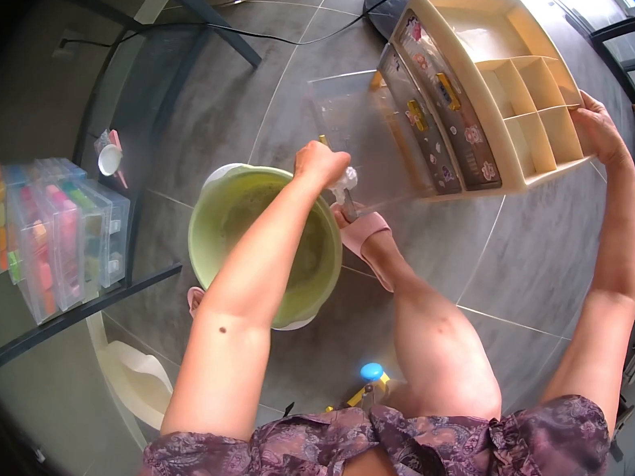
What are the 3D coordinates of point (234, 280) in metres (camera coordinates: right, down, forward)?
(-0.076, 0.038, 0.217)

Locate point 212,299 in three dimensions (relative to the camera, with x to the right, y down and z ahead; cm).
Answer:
(-9.6, 5.5, 20.7)

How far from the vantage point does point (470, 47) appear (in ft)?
0.64

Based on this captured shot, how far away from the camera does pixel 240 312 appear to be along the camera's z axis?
21.1 centimetres

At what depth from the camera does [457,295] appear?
54.9 cm

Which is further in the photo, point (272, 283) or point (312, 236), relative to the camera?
point (312, 236)

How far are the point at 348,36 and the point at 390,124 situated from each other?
0.828 ft

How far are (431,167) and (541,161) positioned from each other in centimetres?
17.9

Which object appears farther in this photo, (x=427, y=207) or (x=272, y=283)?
(x=427, y=207)

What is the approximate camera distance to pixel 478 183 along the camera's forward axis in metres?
0.26

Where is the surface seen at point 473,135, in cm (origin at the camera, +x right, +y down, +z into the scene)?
(17.4, -11.7, 22.6)

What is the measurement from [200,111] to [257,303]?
1.769ft

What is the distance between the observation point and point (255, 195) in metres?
0.52

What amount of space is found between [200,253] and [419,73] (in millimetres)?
511

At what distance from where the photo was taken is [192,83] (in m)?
0.51

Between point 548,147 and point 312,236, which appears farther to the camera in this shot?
point 312,236

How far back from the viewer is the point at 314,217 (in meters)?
0.53

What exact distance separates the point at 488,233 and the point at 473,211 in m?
0.07

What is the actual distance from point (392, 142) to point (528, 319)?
657mm

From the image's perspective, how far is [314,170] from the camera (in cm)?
30.3

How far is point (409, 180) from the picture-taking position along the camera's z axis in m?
0.46
